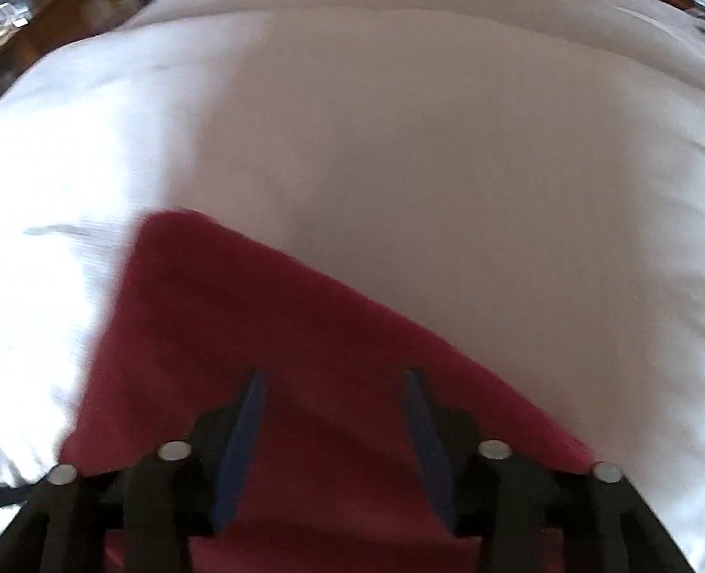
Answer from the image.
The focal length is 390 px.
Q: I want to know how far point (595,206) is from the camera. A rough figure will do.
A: 26 centimeters
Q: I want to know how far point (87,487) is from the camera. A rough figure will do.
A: 6 centimeters
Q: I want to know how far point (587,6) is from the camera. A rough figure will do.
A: 69 centimeters
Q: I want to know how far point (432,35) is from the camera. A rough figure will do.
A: 32 centimeters
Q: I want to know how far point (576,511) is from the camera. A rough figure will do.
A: 7 centimeters
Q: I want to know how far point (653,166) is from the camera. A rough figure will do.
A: 27 centimeters
